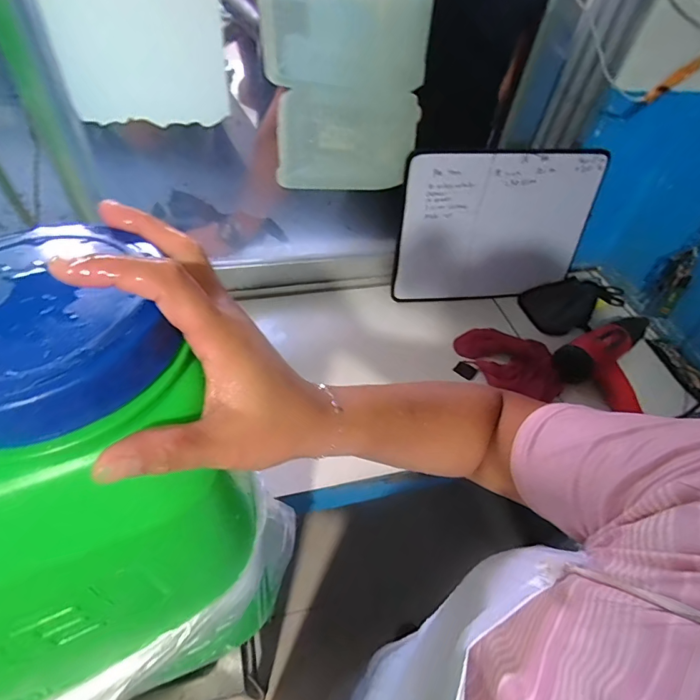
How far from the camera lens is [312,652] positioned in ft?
4.008

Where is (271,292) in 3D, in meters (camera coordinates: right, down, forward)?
(-0.157, -0.116, 0.857)

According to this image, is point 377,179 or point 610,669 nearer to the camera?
point 610,669

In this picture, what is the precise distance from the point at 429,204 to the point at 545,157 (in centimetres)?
21.8

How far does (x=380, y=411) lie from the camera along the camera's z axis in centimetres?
27.8

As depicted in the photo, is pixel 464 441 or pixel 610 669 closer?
pixel 610 669

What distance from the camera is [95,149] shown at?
0.626 meters

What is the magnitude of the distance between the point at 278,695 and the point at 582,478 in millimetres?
1244

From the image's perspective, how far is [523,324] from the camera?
89.6cm

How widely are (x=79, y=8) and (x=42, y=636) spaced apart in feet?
2.076

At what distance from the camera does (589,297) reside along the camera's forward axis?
941 mm

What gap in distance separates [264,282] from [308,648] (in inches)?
41.56

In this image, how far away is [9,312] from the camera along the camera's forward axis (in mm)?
179

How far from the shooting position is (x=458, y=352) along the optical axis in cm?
81.7

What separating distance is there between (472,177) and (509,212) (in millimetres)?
112

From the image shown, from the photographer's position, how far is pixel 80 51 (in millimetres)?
532

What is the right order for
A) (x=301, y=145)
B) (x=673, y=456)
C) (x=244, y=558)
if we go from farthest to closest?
(x=301, y=145)
(x=244, y=558)
(x=673, y=456)

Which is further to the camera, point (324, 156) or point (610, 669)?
point (324, 156)

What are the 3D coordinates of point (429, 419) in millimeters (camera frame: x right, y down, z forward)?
(59, 51, 318)

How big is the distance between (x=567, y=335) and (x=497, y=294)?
0.539 ft

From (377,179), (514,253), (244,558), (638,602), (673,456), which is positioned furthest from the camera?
(514,253)

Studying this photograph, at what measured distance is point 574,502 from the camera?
282 millimetres

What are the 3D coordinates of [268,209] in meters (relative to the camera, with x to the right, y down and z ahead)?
(-0.143, -0.246, 0.753)
